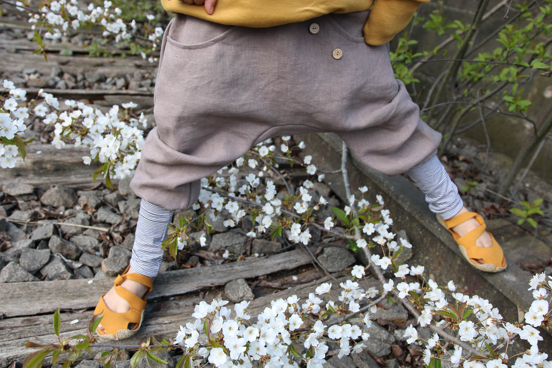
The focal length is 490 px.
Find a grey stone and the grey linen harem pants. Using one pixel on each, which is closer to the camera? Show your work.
Grey stone: at (229, 241), depth: about 81.7 cm
Grey linen harem pants: at (271, 99), depth: about 58.6 cm
Depths: 58.6 < 81.7
Answer: grey linen harem pants
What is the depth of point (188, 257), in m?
0.794
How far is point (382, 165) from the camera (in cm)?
65.8
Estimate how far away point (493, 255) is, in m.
0.681
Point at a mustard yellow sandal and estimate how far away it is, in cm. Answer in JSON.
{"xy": [126, 318], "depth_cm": 63.8}
